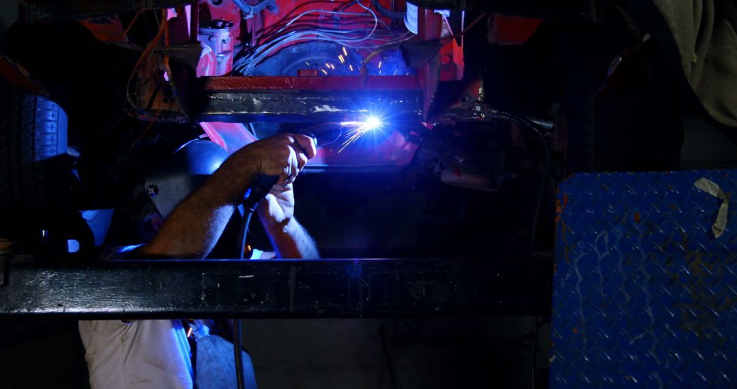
<question>what's the real distance the dark steel beam at (306, 105) to the welding helmet at (183, 174)</question>
<answer>1.3 ft</answer>
<question>How far off is the dark steel beam at (306, 105) from whoever took this picture?</question>
<answer>3.7 ft</answer>
